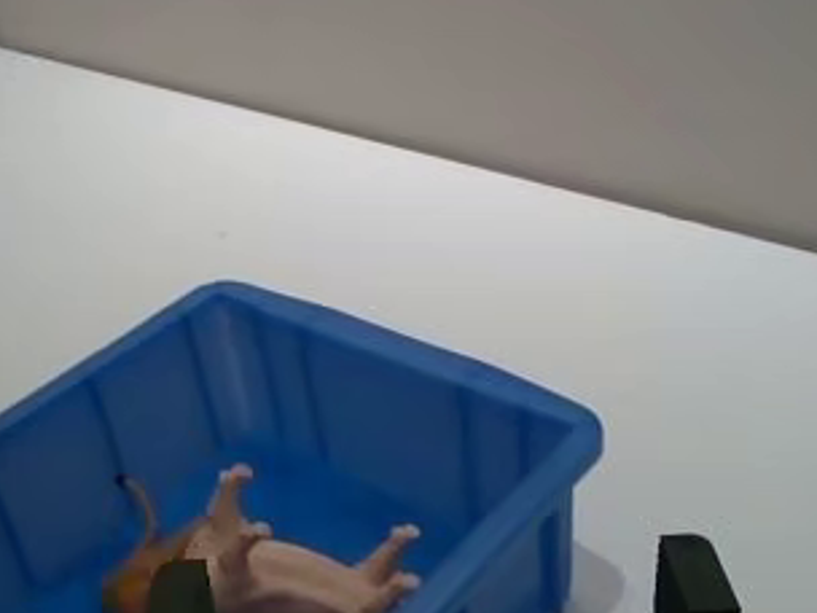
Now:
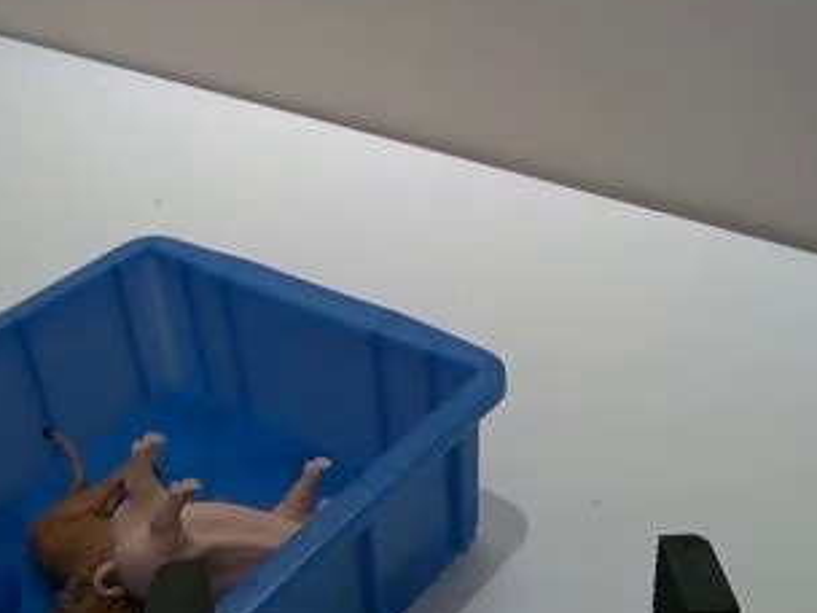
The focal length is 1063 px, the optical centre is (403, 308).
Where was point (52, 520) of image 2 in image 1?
[127, 575]
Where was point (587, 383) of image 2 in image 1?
[678, 425]
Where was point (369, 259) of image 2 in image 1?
[442, 292]
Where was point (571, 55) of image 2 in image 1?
[647, 74]
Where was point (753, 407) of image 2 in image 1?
out of view
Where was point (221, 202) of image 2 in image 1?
[287, 234]
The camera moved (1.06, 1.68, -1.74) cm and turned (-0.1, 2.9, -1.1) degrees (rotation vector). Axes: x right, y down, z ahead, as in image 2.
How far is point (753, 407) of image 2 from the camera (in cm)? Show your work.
In image 1: out of view, so can't triangulate
Depth: about 43.1 cm
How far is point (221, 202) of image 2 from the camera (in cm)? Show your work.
In image 1: (287, 234)
Lens distortion: small
Corrected for the turn = (287, 234) rotated by (0.1, -2.9, 1.1) degrees = (234, 229)
Disparity in y = 229 - 202 = 27 px
Pixels from centre = 229 - 308 = -79 px
Depth = (focal length * move down - pixels from centre * move ahead) / disparity = (1063 * 1.68 - (-79) * (-1.74)) / 27 = (1785.84 - 137.46) / 27 = 1648.38 / 27 = 61.1 cm
